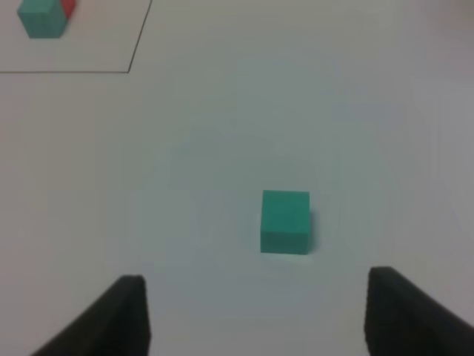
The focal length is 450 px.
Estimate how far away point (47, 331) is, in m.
0.36
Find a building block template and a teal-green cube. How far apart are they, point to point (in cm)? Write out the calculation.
Building block template: pixel (44, 16), depth ≈ 56.0 cm
Teal-green cube: pixel (285, 223), depth ≈ 36.8 cm
Gap across the image ≈ 36.3 cm
Depth gap = 56.0 - 36.8 = 19.2 cm
Straight-line distance = sqrt(gap across the image^2 + depth gap^2) = sqrt(36.3^2 + 19.2^2) = 41.1 cm
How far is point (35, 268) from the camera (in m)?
0.39
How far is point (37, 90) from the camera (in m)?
0.52
